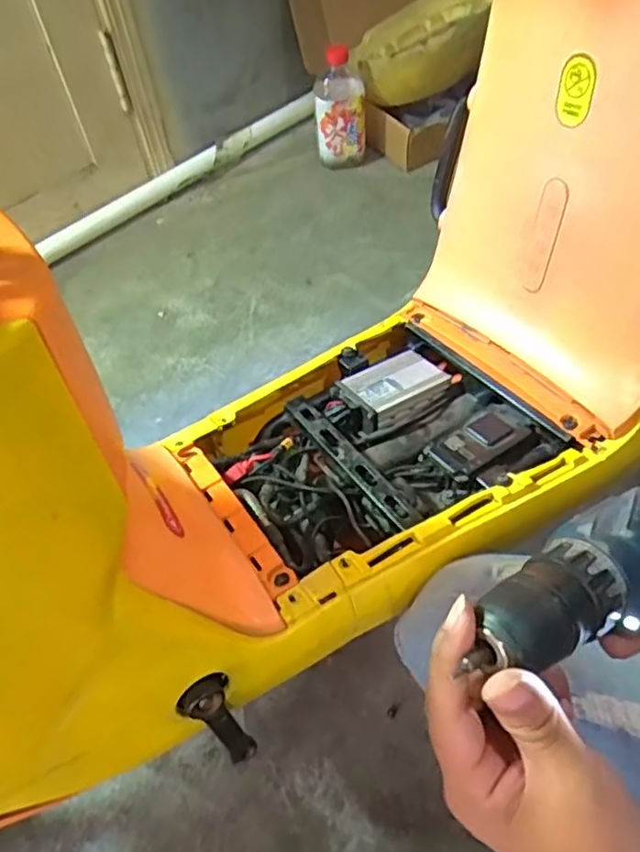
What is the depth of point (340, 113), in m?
1.223
